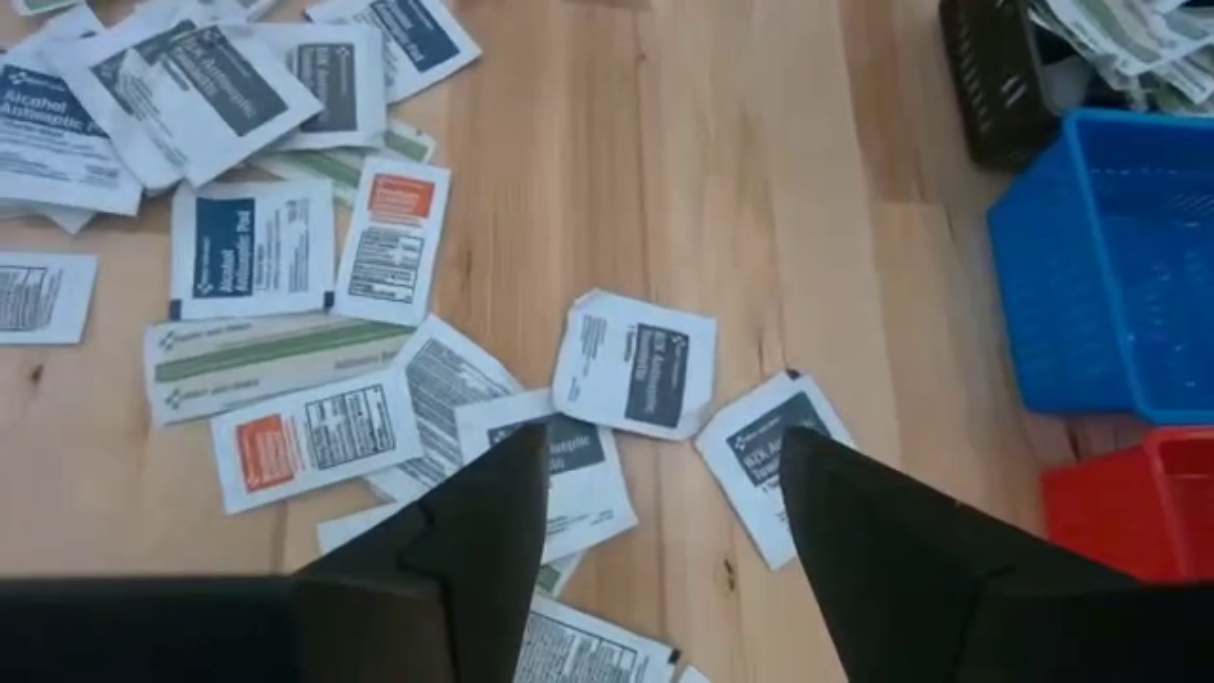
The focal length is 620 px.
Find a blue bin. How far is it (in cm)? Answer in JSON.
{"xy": [1144, 258], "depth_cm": 27.8}
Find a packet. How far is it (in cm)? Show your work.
Location: (255, 238)
Opposite edges: (173, 252), (332, 247)
Size in pixels = √((332 − 173)² + (252 − 247)²) = 159 px
Real size ≈ 5.1 cm
Depth = focal length × real size / size in pixels = 620 × 5.1 / 159 = 19.9 cm
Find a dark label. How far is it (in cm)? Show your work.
Location: (659, 344)
Opposite edges: (652, 422), (661, 329)
Size in pixels = √((661 − 652)² + (422 − 329)²) = 93 px
Real size ≈ 3.5 cm
Depth = focal length × real size / size in pixels = 620 × 3.5 / 93 = 23.3 cm
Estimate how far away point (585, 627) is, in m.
0.199
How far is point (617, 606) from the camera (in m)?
0.203
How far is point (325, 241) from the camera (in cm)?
21.6
